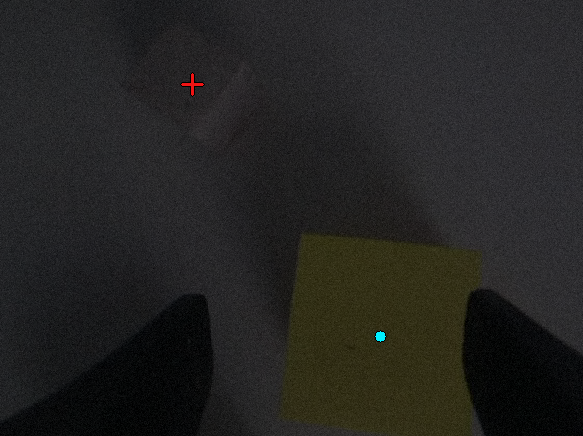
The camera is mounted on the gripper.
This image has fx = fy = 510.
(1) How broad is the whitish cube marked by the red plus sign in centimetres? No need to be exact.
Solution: About 5 cm.
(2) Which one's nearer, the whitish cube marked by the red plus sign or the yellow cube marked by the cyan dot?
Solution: The yellow cube.
